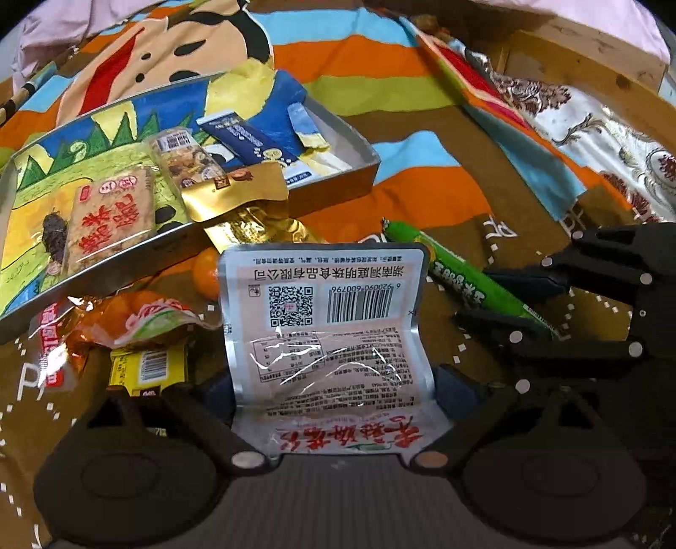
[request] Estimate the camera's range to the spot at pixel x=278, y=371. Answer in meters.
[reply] approximately 0.129 meters
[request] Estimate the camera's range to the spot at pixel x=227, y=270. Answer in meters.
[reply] approximately 0.123 meters
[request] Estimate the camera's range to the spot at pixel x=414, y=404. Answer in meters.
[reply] approximately 0.128 meters
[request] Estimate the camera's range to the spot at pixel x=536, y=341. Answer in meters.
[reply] approximately 0.123 meters
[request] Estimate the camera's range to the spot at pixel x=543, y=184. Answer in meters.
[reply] approximately 0.236 meters
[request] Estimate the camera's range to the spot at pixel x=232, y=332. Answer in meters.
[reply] approximately 0.130 meters
